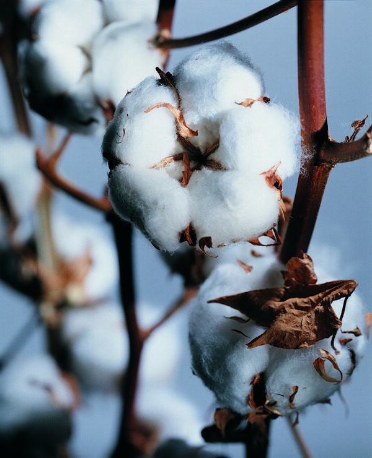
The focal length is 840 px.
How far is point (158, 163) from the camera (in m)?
0.29
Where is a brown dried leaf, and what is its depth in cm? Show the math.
Position in the image: (291, 312)
Endpoints: (209, 302), (354, 288)
Apparent span = √((354 - 209)² + (302 - 288)²) = 146 px
Physical span ≈ 5.3 cm
Depth = focal length · physical span / apparent span = 840 · 5.3 / 146 = 30.5 cm
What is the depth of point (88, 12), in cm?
38.7
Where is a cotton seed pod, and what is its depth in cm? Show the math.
Position in the image: (195, 158)
Endpoints: (178, 65), (214, 247)
Apparent span = √((214 - 178)² + (247 - 65)²) = 186 px
Physical span ≈ 6.4 cm
Depth = focal length · physical span / apparent span = 840 · 6.4 / 186 = 28.9 cm
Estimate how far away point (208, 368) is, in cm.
33.2
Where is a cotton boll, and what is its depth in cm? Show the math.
Position in the image: (223, 341)
Endpoints: (216, 269), (234, 410)
Apparent span = √((234 - 216)² + (410 - 269)²) = 142 px
Physical span ≈ 5.6 cm
Depth = focal length · physical span / apparent span = 840 · 5.6 / 142 = 33.1 cm
